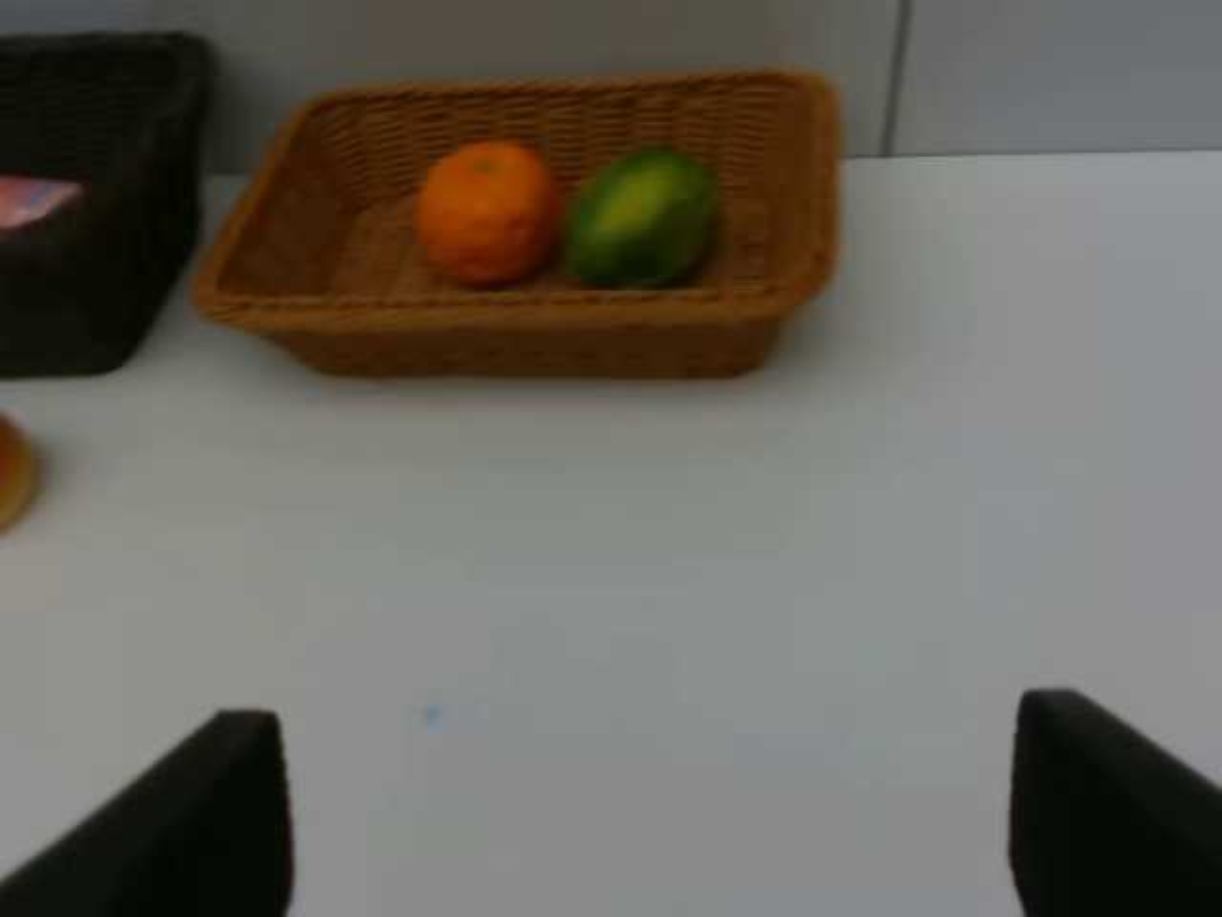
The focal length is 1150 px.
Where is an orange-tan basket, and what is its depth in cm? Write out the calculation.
Pixel: (270, 249)
Endpoints: (224, 224), (837, 224)
Size in pixels = 837 − 224 = 613 px
True size ≈ 28.6 cm
Distance = focal length × true size / size in pixels = 1150 × 28.6 / 613 = 53.7 cm
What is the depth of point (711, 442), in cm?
51.6
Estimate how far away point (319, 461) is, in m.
0.535
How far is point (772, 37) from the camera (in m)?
0.602
